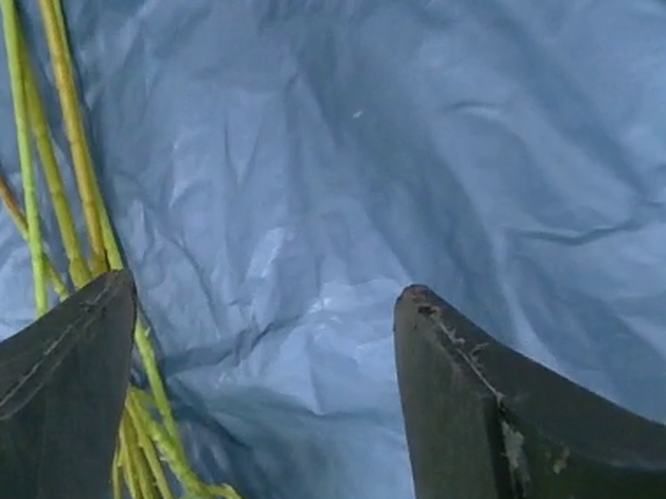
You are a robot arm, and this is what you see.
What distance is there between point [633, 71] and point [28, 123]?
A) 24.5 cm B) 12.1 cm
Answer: A) 24.5 cm
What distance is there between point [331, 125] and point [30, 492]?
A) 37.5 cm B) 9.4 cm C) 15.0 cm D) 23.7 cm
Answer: D) 23.7 cm
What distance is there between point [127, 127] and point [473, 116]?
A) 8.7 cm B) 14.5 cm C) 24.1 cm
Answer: B) 14.5 cm
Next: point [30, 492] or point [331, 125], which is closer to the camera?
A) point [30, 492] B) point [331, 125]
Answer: A) point [30, 492]
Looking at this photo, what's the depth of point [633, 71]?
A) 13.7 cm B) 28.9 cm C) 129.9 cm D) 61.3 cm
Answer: B) 28.9 cm
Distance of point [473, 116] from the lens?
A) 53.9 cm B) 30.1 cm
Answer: B) 30.1 cm
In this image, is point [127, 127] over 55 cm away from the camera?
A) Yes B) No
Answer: B) No
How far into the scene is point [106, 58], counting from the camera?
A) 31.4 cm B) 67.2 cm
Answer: A) 31.4 cm
